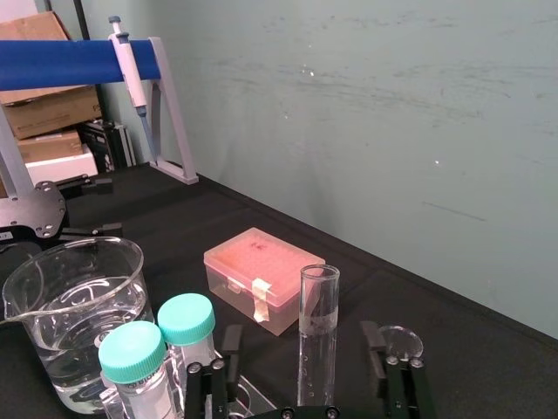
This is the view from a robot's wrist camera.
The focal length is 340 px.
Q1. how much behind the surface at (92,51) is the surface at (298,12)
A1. 7.8 inches

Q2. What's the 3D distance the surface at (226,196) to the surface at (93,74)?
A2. 11.9 inches

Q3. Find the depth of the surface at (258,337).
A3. 14.0 inches

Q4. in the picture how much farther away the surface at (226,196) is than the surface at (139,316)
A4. 15.2 inches

